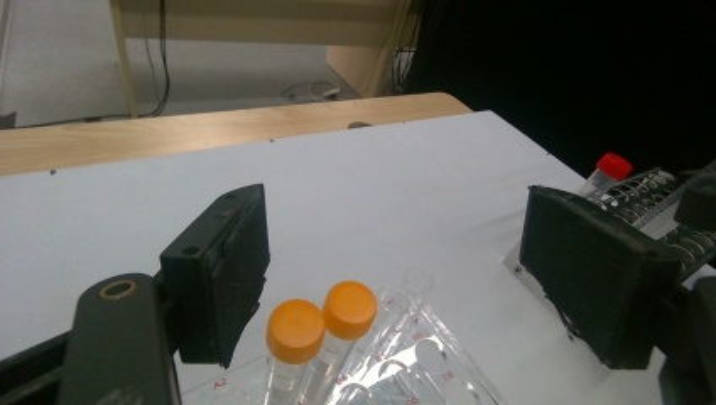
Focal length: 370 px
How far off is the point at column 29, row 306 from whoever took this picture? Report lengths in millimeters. The point at column 29, row 306 sits about 229 millimeters away.
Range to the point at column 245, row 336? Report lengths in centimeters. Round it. Maybe 25 centimeters.
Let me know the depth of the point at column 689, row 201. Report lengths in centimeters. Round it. Roughly 21 centimeters from the viewpoint.
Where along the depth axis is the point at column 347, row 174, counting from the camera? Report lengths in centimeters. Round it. It's about 40 centimeters away.
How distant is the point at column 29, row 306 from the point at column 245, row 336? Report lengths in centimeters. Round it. About 13 centimeters apart.
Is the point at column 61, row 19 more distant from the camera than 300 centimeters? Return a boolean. False
